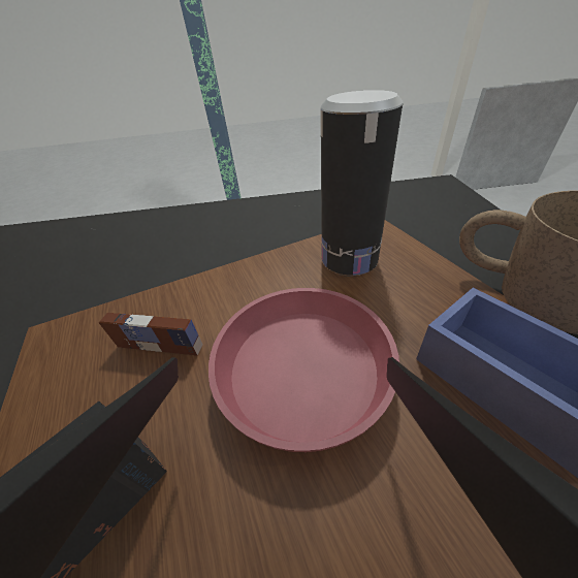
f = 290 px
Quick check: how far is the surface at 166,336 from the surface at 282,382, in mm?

86 millimeters

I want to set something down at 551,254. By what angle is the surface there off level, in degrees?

87°

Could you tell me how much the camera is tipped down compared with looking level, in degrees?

42°

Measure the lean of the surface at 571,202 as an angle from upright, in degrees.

2°

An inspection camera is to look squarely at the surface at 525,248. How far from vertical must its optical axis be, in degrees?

86°

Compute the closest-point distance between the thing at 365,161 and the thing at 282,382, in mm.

44 millimeters

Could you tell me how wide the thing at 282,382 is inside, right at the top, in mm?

106 millimeters

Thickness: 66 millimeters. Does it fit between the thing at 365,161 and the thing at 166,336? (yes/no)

yes

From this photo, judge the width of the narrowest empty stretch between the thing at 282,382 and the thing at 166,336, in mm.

21 millimeters

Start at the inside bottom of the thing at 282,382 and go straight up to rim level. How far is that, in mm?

18 millimeters

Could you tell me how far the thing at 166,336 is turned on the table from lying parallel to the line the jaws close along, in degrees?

11°

